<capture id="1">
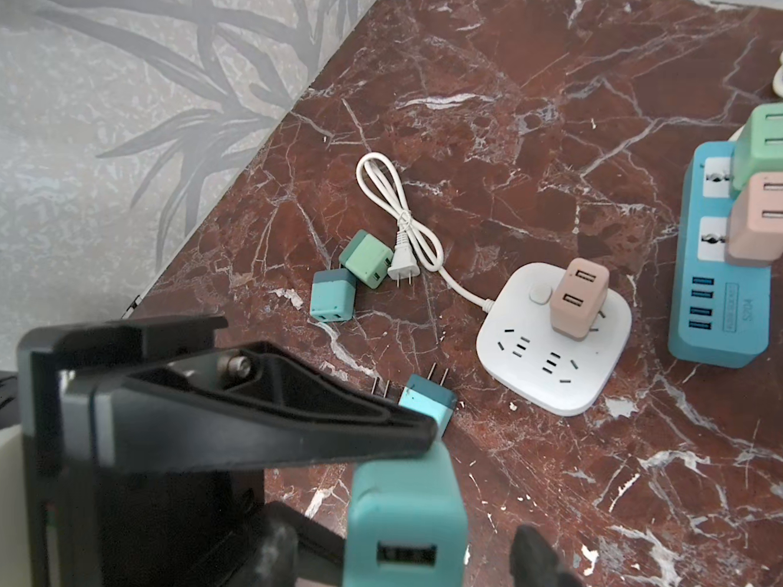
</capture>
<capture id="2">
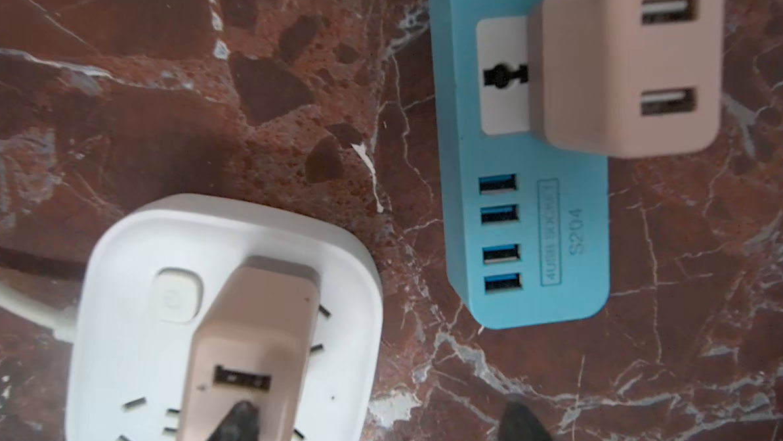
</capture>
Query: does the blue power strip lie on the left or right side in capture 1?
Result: Right
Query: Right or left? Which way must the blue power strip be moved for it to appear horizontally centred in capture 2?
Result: Left
